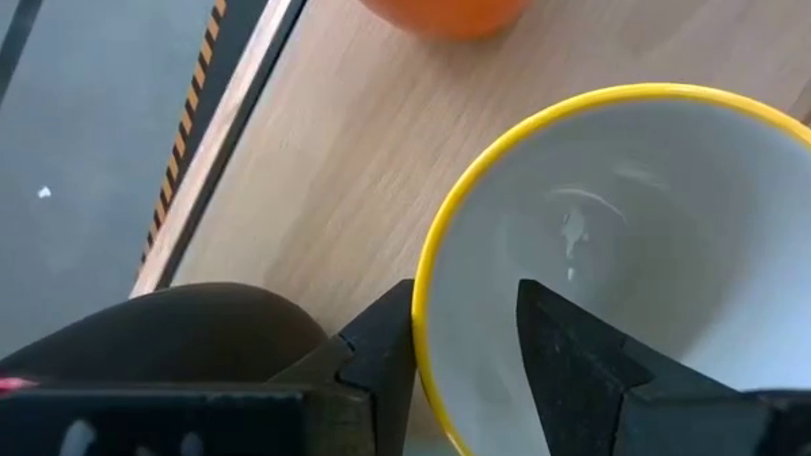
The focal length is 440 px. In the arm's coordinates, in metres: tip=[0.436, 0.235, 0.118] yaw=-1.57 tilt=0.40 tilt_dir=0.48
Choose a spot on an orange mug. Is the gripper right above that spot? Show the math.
Orange mug: at (456, 7)
Spot straight below the gripper: (476, 298)
Error right in the image: about -0.008 m
Error up in the image: about 0.084 m
Image right, in the arm's axes = (cos(yaw), sin(yaw)) = (cos(-1.57), sin(-1.57)) = (0.001, -1.000)
Image up, in the arm's axes = (-sin(yaw), cos(yaw)) = (1.000, 0.001)
Move = error right * image right + error up * image up = -0.008 * (0.001, -1.000) + 0.084 * (1.000, 0.001) = (0.084, 0.008) m
New position = tip + move = (0.436, 0.235) + (0.084, 0.008) = (0.520, 0.243) m
Length of the move = sqrt(0.084^2 + 0.008^2) = 0.084 m
Lined up (within 0.02 m)? 0.084 >= 0.02, so no
